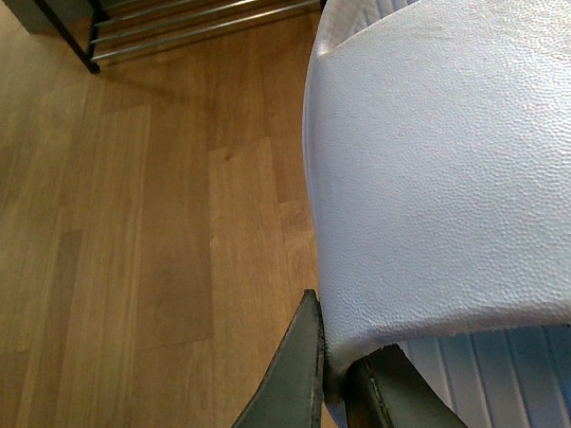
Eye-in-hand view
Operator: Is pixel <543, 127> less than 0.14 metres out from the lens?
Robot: Yes.
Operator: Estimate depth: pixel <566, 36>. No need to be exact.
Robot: 0.07 metres.
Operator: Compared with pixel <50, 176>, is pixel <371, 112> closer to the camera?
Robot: Yes.
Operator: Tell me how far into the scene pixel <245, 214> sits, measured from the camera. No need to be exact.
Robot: 0.68 metres.
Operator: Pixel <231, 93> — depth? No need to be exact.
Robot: 0.83 metres.
